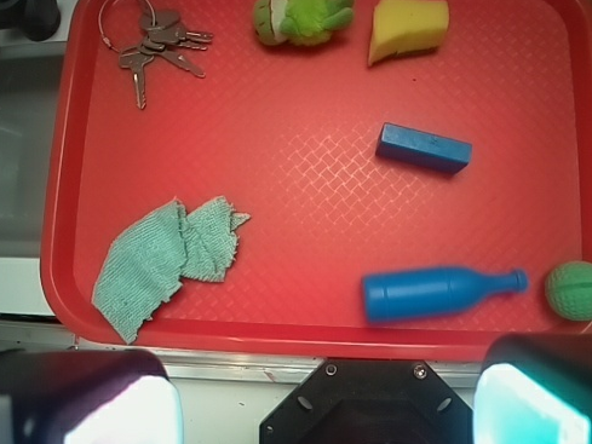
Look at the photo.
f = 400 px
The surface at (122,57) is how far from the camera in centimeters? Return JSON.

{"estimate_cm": 33.2}

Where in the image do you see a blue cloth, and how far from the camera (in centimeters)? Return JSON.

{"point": [167, 255], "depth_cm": 29.7}

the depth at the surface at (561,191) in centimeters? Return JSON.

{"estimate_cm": 30.0}

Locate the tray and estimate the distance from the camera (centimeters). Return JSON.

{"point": [67, 177], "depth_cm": 31.5}

